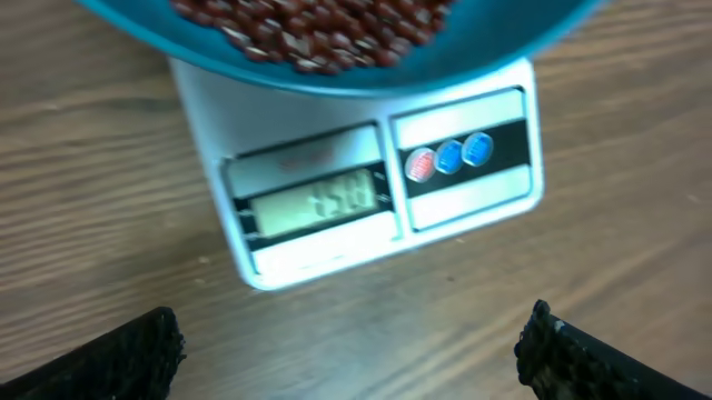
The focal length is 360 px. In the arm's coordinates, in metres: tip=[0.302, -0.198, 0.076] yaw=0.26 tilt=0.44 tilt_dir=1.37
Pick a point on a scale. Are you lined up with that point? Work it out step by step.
Scale: pixel (467, 208)
Spot straight below the gripper: (323, 265)
Error right in the picture ≈ 0.071 m
Error up in the picture ≈ 0.026 m
Picture right, in the arm's axes = (cos(yaw), sin(yaw)) = (cos(0.26), sin(0.26)) = (0.966, 0.257)
Picture up, in the arm's axes = (-sin(yaw), cos(yaw)) = (-0.257, 0.966)
Move = error right * picture right + error up * picture up = 0.071 * (0.966, 0.257) + 0.026 * (-0.257, 0.966) = (0.062, 0.043) m
Goal = tip + move = (0.302, -0.198) + (0.062, 0.043) = (0.364, -0.155) m
Distance to move = sqrt(0.062^2 + 0.043^2) = 0.075 m
Lined up (within 0.02 m)? 0.075 >= 0.02, so no
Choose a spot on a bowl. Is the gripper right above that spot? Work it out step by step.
Bowl: pixel (506, 47)
Spot straight below the gripper: (323, 265)
Error right in the picture ≈ 0.035 m
Error up in the picture ≈ 0.072 m
Picture right, in the arm's axes = (cos(yaw), sin(yaw)) = (cos(0.26), sin(0.26)) = (0.966, 0.257)
Picture up, in the arm's axes = (-sin(yaw), cos(yaw)) = (-0.257, 0.966)
Move = error right * picture right + error up * picture up = 0.035 * (0.966, 0.257) + 0.072 * (-0.257, 0.966) = (0.015, 0.079) m
Goal = tip + move = (0.302, -0.198) + (0.015, 0.079) = (0.317, -0.119) m
Distance to move = sqrt(0.015^2 + 0.079^2) = 0.080 m
Lined up (within 0.02 m)? 0.080 >= 0.02, so no
